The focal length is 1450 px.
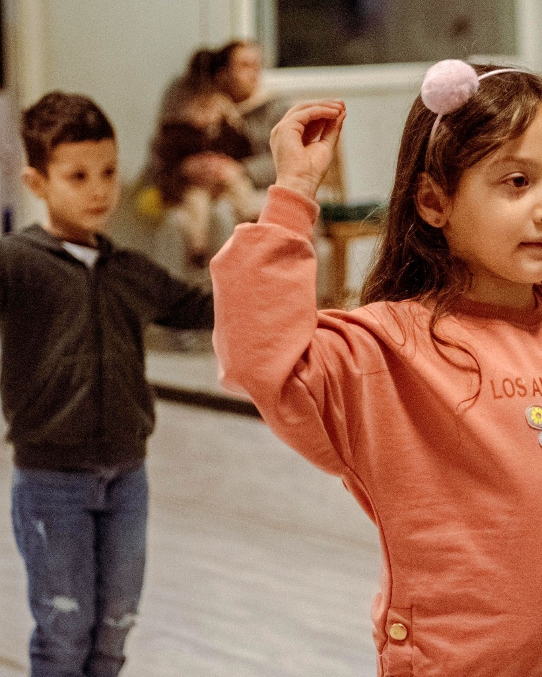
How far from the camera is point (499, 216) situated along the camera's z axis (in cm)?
151

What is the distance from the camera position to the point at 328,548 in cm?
400

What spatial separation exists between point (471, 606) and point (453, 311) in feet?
1.03

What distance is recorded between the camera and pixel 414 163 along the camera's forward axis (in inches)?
63.1

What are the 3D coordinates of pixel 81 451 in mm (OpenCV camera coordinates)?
(-322, 193, 2480)

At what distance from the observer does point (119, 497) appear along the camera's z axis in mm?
2525

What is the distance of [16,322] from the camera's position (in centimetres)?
253

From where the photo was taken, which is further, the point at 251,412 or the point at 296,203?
the point at 251,412

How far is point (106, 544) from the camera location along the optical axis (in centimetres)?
252

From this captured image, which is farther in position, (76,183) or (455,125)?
(76,183)

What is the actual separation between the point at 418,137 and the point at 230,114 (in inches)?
186

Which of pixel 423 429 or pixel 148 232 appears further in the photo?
pixel 148 232

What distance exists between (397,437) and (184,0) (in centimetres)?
490

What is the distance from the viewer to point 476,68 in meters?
1.61

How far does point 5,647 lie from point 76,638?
86 centimetres

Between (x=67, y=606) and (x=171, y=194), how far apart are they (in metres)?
4.03

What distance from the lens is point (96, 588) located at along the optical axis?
254 centimetres

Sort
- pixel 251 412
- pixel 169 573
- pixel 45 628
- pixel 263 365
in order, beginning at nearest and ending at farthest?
1. pixel 263 365
2. pixel 45 628
3. pixel 169 573
4. pixel 251 412

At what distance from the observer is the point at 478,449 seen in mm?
1496

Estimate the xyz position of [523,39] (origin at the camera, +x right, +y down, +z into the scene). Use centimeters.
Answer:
(90, -106, 513)

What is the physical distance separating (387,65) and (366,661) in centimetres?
309

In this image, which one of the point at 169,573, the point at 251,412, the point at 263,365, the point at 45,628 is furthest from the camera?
the point at 251,412

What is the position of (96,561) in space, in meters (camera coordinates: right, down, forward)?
(-0.30, 0.39, 2.53)
